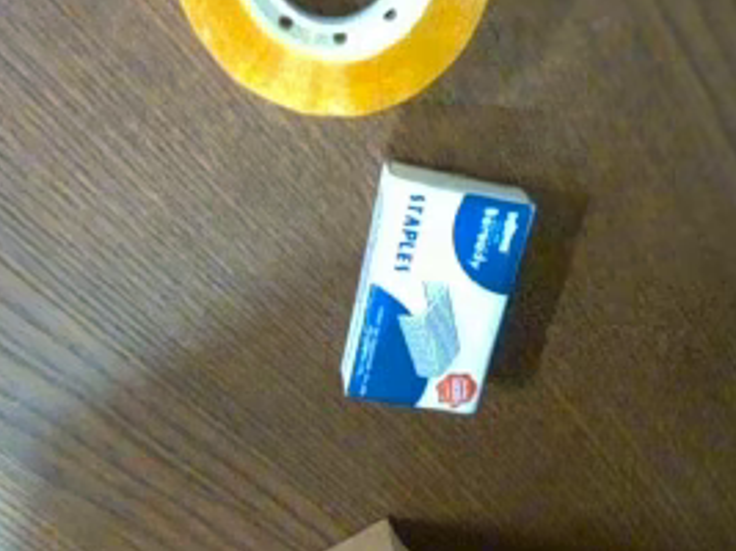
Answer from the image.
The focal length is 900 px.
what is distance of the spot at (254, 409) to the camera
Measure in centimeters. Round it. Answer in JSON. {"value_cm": 22}
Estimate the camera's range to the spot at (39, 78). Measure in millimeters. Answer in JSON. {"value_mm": 186}
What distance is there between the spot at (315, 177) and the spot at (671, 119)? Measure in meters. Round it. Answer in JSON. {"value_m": 0.08}
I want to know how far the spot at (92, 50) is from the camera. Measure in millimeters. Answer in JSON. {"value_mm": 185}
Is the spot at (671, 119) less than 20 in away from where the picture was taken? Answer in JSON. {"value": true}
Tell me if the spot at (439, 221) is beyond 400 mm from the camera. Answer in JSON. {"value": false}
